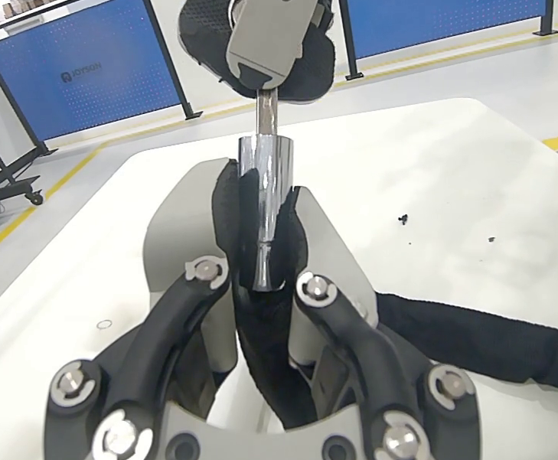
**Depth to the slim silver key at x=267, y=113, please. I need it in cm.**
12.1 cm.

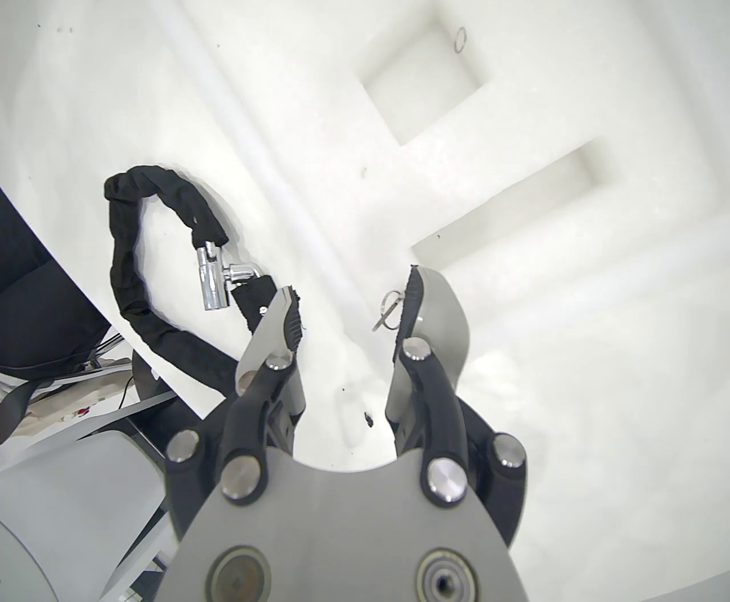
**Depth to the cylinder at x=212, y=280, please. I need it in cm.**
20.8 cm.

